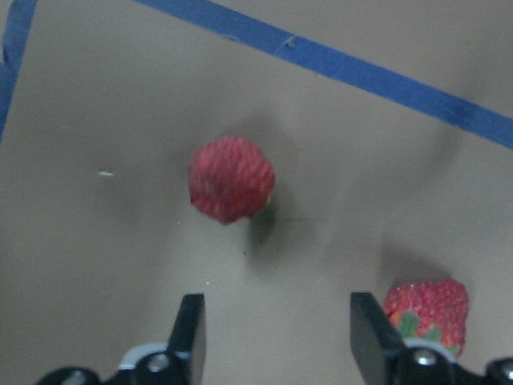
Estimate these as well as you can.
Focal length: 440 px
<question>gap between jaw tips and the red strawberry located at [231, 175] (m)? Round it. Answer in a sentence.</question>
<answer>The Euclidean distance from the gripper fingertips to the red strawberry located at [231, 175] is 0.06 metres.</answer>
